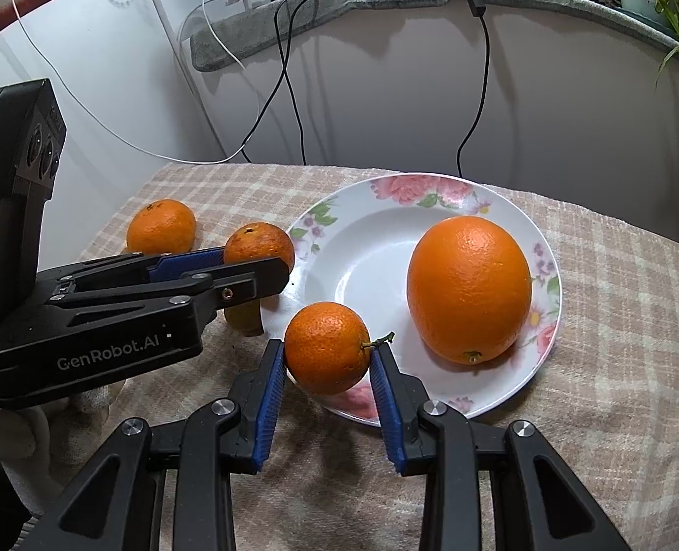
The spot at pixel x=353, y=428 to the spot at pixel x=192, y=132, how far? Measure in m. 0.572 metres.
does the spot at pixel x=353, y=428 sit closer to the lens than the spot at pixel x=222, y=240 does Yep.
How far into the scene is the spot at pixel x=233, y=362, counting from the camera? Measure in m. 0.191 metres.
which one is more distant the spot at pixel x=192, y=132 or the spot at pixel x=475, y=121 The spot at pixel x=192, y=132.
